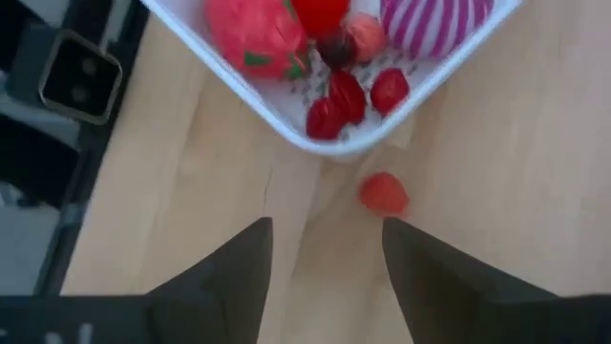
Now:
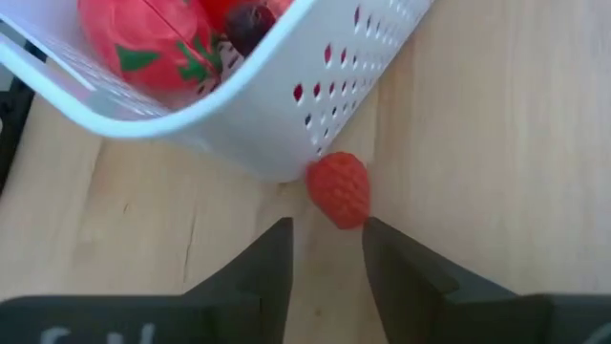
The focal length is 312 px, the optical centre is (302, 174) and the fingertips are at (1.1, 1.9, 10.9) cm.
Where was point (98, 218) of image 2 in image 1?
[195, 158]
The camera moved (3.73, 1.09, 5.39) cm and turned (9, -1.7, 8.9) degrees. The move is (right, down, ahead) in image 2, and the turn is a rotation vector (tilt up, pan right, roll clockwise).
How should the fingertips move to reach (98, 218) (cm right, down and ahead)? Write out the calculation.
Match in image 1: (195, 158)
Lens distortion: small
Corrected for the turn = (195, 158) rotated by (-9, 1.7, -8.9) degrees = (207, 223)
Disparity in x = 207 − 98 = 109 px
Pixels from centre = 207 − 302 = -95 px
Depth = (focal length × move right − pixels from centre × move ahead) / disparity = (312 × 3.73 − (-95) × 5.39) / 109 = (1163.76 − (-512.05)) / 109 = 1675.81 / 109 = 15.4 cm
Right of the camera = (x − centre x) × depth / focal length = (98 − 302) × 15.4 / 312 = -10.1 cm
Down from the camera = (y − centre y) × depth / focal length = (218 − 174) × 15.4 / 312 = 2.2 cm
From the fingertips = (right, down, depth) − fingertips = (-10.1, 2.2, 15.4) − (1.1, 1.9, 10.9) = (-11.2, 0.3, 4.5) cm
Is that point where the fingertips would close? no
